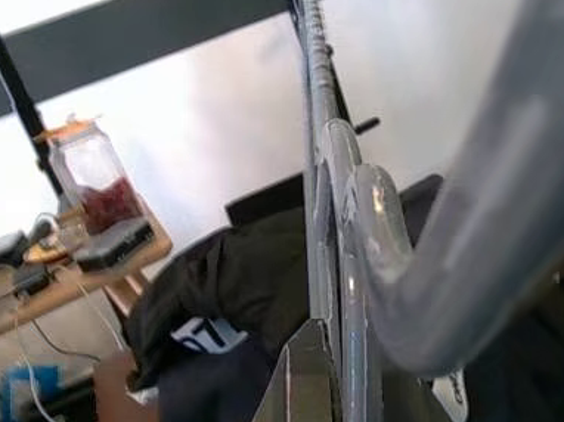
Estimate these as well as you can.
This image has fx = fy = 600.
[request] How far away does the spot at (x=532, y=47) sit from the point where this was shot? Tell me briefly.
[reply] The camera sees the spot at (x=532, y=47) at a depth of 4.4cm.
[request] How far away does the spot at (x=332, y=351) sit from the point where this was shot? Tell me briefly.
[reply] The camera sees the spot at (x=332, y=351) at a depth of 8.5cm.
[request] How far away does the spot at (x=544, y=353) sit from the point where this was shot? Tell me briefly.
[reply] The camera sees the spot at (x=544, y=353) at a depth of 35.0cm.
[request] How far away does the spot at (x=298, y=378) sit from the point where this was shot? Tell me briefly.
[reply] The camera sees the spot at (x=298, y=378) at a depth of 8.0cm.
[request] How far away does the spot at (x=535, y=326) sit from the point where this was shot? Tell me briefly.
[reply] The camera sees the spot at (x=535, y=326) at a depth of 36.6cm.
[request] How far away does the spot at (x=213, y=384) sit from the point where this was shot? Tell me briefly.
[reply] The camera sees the spot at (x=213, y=384) at a depth of 36.4cm.
